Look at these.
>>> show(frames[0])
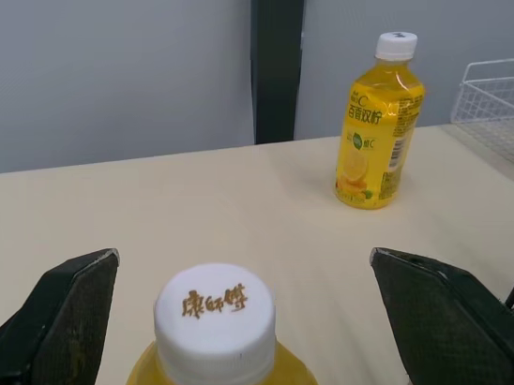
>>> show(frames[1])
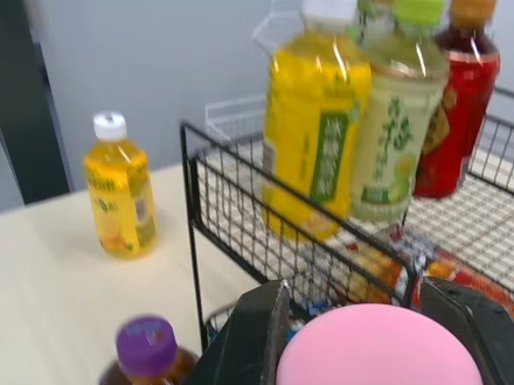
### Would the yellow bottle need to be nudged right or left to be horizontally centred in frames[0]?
left

